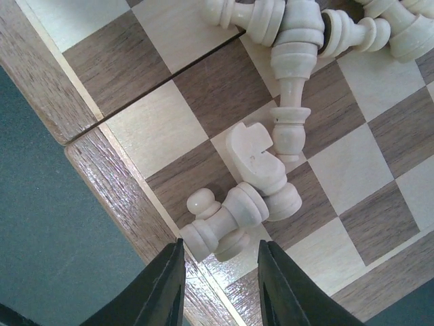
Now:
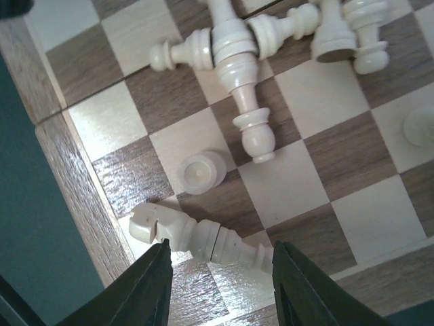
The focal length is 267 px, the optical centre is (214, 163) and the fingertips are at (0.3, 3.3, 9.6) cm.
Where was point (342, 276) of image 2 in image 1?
[407, 245]
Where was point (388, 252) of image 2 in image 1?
out of view
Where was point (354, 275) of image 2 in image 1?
[418, 241]
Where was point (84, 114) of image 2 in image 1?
[128, 124]
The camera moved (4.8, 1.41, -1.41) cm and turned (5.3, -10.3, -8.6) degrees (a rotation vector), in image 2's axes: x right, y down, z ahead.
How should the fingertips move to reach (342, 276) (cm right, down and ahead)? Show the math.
In image 1: (407, 245)
Lens distortion: small
Corrected for the turn = (407, 245) rotated by (-5.3, 10.3, 8.6) degrees = (482, 328)
Parallax in x = 482 − 342 = 140 px
Pixels from centre = 482 − 214 = 268 px
Depth = (focal length × move right − pixels from centre × move ahead) ÷ parallax = (267 × 4.8 − 268 × (-1.41)) ÷ 140 = (1281.6 − (-377.88)) ÷ 140 = 1659.48 ÷ 140 = 11.9 cm
Right of the camera = (x − centre x) × depth ÷ focal length = (342 − 214) × 11.9 ÷ 267 = 5.7 cm
Down from the camera = (y − centre y) × depth ÷ focal length = (276 − 163) × 11.9 ÷ 267 = 5.0 cm
From the fingertips = (right, down, depth) − fingertips = (5.7, 5.0, 11.9) − (0.3, 3.3, 9.6) = (5.4, 1.7, 2.3) cm
If I closed now, would that point be between the fingertips? no
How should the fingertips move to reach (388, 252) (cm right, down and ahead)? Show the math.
In image 1: out of view, so can't triangulate
Estimated depth ≈ 11.3 cm
Right of the camera = (x − centre x) × depth ÷ focal length = (388 − 214) × 11.3 ÷ 267 = 7.4 cm
Down from the camera = (y − centre y) × depth ÷ focal length = (252 − 163) × 11.3 ÷ 267 = 3.8 cm
From the fingertips = (right, down, depth) − fingertips = (7.4, 3.8, 11.3) − (0.3, 3.3, 9.6) = (7.1, 0.5, 1.7) cm
If I closed now, would that point be between the fingertips? no
